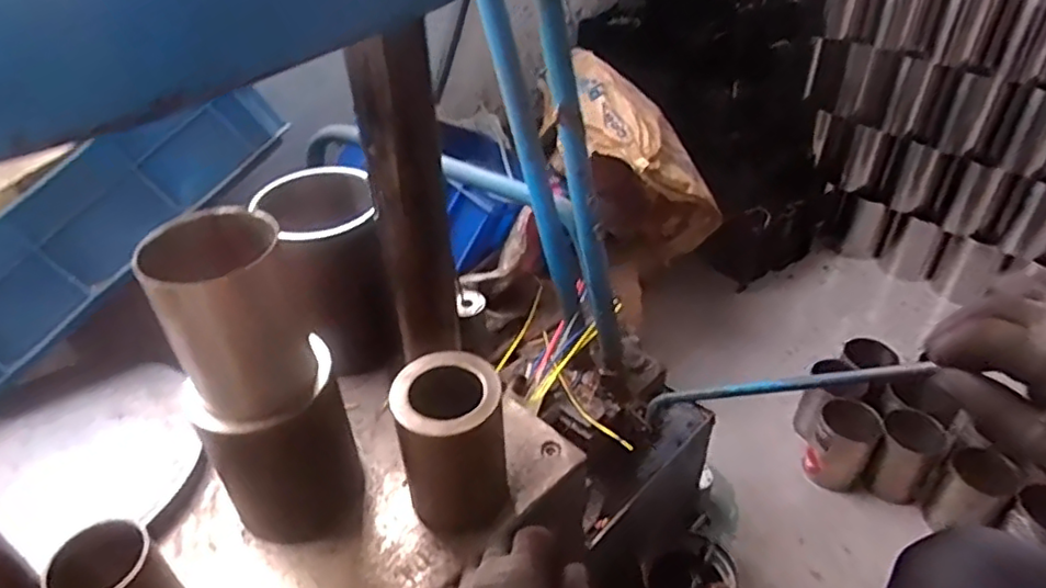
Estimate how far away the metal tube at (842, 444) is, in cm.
109.4
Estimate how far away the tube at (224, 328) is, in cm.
50.0
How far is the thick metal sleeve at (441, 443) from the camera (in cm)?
57.3
